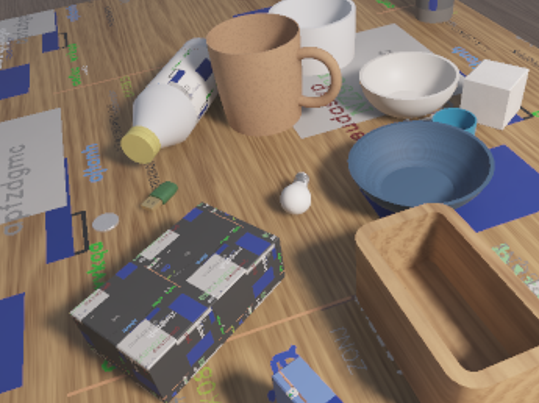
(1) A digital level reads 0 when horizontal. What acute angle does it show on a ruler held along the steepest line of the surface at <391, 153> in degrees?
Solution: roughly 47 deg
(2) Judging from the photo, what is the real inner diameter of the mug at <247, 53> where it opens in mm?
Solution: roughly 80mm
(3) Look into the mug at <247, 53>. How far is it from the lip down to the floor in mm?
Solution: roughly 78mm
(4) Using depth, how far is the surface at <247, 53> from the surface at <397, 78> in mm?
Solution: roughly 148mm
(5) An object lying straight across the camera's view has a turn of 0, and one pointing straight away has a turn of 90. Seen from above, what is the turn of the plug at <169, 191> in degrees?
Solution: roughly 58 deg
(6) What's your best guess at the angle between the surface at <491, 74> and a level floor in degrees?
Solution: roughly 0 deg
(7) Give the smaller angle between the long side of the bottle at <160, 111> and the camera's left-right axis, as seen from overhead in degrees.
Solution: roughly 73 deg
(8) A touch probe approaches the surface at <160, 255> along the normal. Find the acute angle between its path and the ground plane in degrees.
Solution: roughly 90 deg
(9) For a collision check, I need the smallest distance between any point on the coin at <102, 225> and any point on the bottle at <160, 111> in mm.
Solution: roughly 54mm
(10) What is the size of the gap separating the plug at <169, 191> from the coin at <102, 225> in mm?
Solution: roughly 20mm
